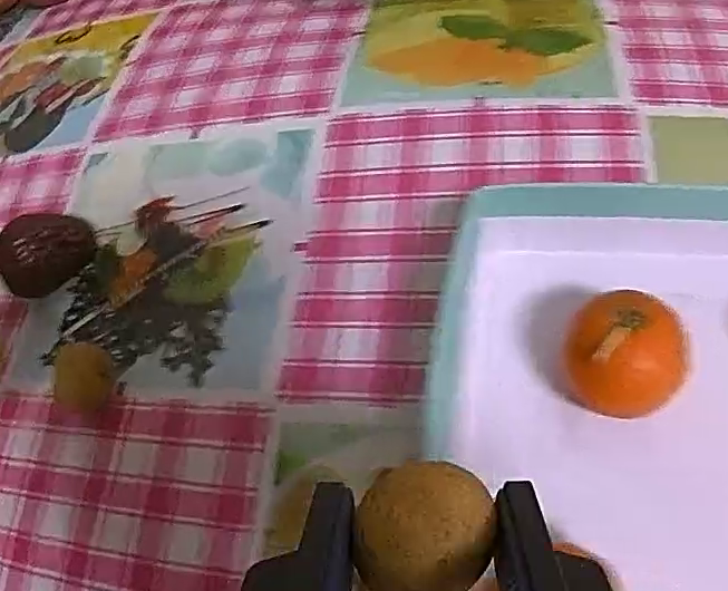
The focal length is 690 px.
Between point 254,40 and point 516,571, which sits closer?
point 516,571

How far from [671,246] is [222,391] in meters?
0.159

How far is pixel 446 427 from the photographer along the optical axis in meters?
0.182

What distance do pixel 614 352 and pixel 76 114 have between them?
29.5cm

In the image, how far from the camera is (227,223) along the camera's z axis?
0.882 feet

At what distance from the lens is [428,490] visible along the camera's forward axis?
0.113 meters

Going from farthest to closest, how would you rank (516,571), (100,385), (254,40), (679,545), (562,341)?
(254,40) > (100,385) > (562,341) > (679,545) > (516,571)

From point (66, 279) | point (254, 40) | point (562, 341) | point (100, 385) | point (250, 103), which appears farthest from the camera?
point (254, 40)

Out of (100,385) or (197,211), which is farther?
(197,211)

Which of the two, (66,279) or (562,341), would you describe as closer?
(562,341)

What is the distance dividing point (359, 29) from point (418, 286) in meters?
0.153

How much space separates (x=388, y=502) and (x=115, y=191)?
0.231 meters

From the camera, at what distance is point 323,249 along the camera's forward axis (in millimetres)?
251

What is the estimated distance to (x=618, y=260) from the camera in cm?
21.7

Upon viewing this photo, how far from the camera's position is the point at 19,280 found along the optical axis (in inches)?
9.97

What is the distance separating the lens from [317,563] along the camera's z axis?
9.6cm

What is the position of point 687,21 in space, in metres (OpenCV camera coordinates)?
(0.149, -0.131, 0.277)

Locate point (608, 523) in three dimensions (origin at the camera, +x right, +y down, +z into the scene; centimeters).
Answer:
(6.7, 6.3, 17.4)

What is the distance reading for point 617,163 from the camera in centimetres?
23.7

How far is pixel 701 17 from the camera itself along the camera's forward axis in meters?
0.278

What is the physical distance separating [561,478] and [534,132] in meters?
0.135

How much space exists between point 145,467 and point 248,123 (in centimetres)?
15.4

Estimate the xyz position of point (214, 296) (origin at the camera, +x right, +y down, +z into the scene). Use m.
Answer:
(-0.056, 0.000, 0.251)
